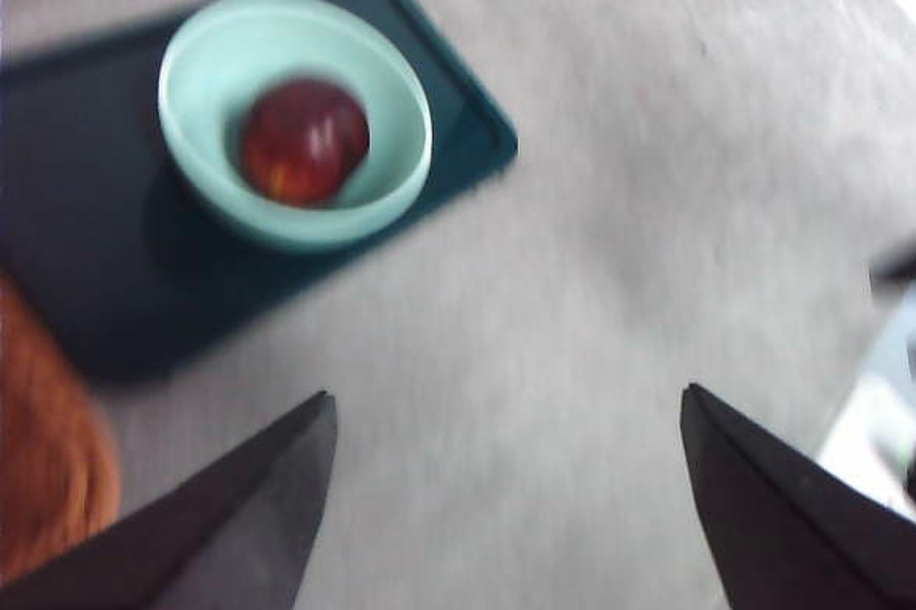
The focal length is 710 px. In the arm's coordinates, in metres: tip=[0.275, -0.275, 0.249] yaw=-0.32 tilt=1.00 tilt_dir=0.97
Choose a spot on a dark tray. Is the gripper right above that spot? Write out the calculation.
Dark tray: at (133, 275)
Where the gripper would land: (299, 584)
Error right in the picture: about -0.094 m
Error up in the picture: about 0.117 m
Picture right, in the arm's axes = (cos(yaw), sin(yaw)) = (cos(-0.32), sin(-0.32)) = (0.949, -0.315)
Picture up, in the arm's axes = (-sin(yaw), cos(yaw)) = (0.315, 0.949)
Move = error right * picture right + error up * picture up = -0.094 * (0.949, -0.315) + 0.117 * (0.315, 0.949) = (-0.052, 0.141) m
Goal = tip + move = (0.275, -0.275) + (-0.052, 0.141) = (0.223, -0.134) m
Distance to move = sqrt((-0.052)^2 + 0.141^2) = 0.150 m
Lined up (within 0.02 m)? 0.150 >= 0.02, so no
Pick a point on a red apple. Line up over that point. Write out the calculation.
Red apple: at (306, 139)
Where the gripper would land: (299, 584)
Error right in the picture: about -0.036 m
Error up in the picture: about 0.176 m
Picture right, in the arm's axes = (cos(yaw), sin(yaw)) = (cos(-0.32), sin(-0.32)) = (0.949, -0.315)
Picture up, in the arm's axes = (-sin(yaw), cos(yaw)) = (0.315, 0.949)
Move = error right * picture right + error up * picture up = -0.036 * (0.949, -0.315) + 0.176 * (0.315, 0.949) = (0.021, 0.178) m
Goal = tip + move = (0.275, -0.275) + (0.021, 0.178) = (0.296, -0.097) m
Distance to move = sqrt(0.021^2 + 0.178^2) = 0.179 m
Lined up before the move (within 0.02 m)? 0.179 >= 0.02, so no
